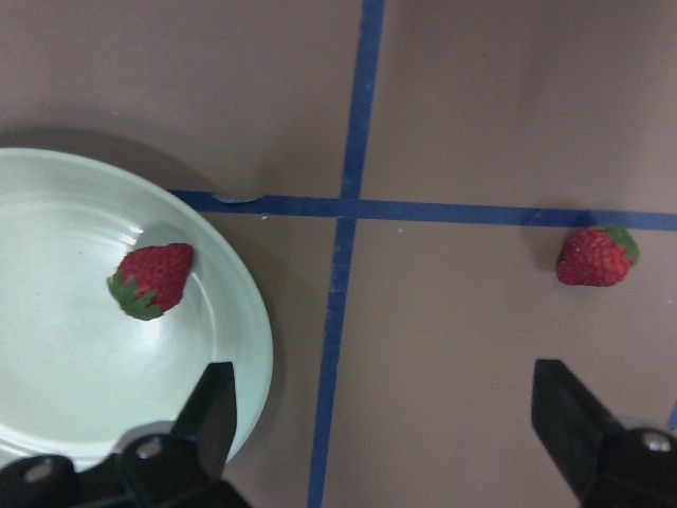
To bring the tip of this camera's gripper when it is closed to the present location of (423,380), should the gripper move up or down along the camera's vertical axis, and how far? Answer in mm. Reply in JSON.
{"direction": "down", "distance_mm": 36}

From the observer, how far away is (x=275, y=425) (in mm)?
289

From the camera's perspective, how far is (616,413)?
32.0cm

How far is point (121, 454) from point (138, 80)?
0.536 ft

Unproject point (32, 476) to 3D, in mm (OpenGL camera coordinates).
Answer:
(-58, -41, -90)

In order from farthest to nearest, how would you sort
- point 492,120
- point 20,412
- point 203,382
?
point 20,412
point 492,120
point 203,382

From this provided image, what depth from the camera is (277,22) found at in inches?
8.11

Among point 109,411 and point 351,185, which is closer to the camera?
point 351,185

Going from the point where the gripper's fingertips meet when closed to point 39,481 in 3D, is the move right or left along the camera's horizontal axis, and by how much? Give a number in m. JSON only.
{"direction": "left", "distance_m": 0.067}

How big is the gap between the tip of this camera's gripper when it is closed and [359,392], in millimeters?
135

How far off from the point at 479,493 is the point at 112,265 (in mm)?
274

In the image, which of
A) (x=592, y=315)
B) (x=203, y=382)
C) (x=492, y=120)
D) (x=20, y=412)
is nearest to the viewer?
(x=203, y=382)

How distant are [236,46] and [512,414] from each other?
0.26m

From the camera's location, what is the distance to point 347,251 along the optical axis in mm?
251

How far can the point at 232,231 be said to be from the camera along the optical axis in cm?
23.9

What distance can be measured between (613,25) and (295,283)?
0.19 metres

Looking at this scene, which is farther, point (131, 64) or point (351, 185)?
point (351, 185)

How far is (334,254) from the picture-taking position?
0.25 m

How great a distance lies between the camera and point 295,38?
0.21 metres

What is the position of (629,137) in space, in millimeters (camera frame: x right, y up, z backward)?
(141, 57, -245)

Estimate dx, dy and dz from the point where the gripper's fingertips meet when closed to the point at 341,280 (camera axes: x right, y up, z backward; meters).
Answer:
(-0.014, 0.024, -0.098)

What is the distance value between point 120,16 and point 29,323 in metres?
0.15

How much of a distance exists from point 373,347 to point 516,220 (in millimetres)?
103

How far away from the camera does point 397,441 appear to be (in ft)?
1.00

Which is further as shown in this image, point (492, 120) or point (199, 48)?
point (492, 120)

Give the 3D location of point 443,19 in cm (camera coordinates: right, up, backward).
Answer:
(4.2, 10.1, -21.4)

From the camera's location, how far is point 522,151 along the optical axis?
0.24m
